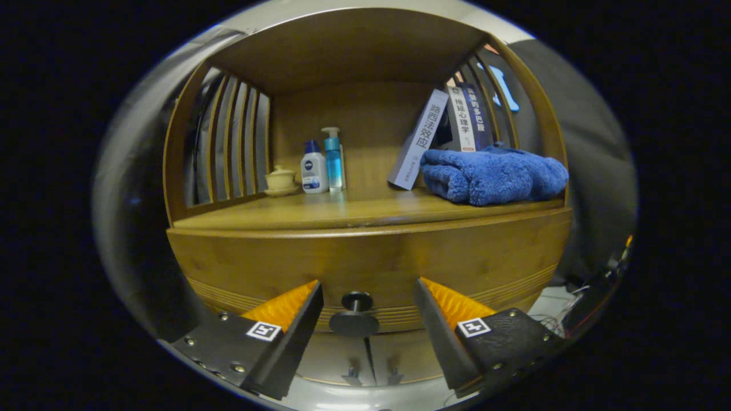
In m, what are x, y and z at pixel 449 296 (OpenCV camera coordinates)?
(0.053, 0.064, 0.106)

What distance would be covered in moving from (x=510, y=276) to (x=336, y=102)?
0.584 m

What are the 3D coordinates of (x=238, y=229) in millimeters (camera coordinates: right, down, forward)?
(-128, 18, 149)

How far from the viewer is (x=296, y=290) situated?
0.122 meters

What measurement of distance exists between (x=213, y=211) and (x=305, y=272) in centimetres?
25.0

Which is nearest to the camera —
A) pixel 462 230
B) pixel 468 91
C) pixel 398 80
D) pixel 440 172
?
pixel 462 230

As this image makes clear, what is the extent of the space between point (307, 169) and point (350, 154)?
5.47 inches

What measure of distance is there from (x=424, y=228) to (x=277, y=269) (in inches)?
5.19

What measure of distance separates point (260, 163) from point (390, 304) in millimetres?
482

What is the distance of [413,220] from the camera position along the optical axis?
0.482ft

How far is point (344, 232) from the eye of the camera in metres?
0.140

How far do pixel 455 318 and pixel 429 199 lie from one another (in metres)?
0.163

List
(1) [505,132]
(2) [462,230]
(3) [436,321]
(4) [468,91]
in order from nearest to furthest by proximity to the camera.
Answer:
(3) [436,321], (2) [462,230], (1) [505,132], (4) [468,91]

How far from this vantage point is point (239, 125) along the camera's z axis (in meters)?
0.299

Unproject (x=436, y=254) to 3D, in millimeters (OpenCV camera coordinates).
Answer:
(53, 38, 140)

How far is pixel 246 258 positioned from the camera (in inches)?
5.64

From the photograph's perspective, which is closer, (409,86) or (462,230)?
(462,230)

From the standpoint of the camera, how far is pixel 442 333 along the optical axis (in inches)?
2.76

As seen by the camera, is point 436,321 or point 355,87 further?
point 355,87

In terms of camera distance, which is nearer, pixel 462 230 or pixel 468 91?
pixel 462 230

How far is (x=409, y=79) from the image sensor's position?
1.326 ft

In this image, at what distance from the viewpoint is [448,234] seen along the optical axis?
0.136 meters

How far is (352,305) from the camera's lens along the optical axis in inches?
5.45
